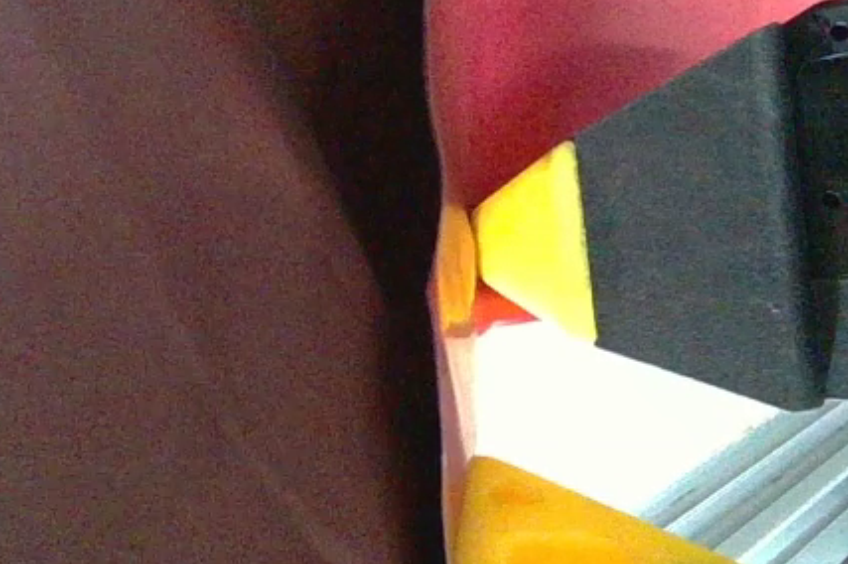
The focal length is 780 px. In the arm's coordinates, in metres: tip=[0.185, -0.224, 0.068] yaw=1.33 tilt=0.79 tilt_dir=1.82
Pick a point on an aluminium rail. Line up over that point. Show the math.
Aluminium rail: pixel (801, 503)
Where the gripper would land: (239, 376)
Error right in the picture ≈ 0.218 m
Error up in the picture ≈ -0.095 m
Picture right, in the arm's axes = (cos(yaw), sin(yaw)) = (cos(1.33), sin(1.33)) = (0.238, 0.971)
Picture up, in the arm's axes = (-sin(yaw), cos(yaw)) = (-0.971, 0.238)
Move = error right · picture right + error up · picture up = 0.218 · (0.238, 0.971) + (-0.095) · (-0.971, 0.238) = (0.144, 0.189) m
New position = tip + move = (0.185, -0.224) + (0.144, 0.189) = (0.329, -0.035) m
Length of the move = √(0.144² + 0.189²) = 0.238 m
Already lined up (within 0.02 m)? 0.238 ≥ 0.02, so no
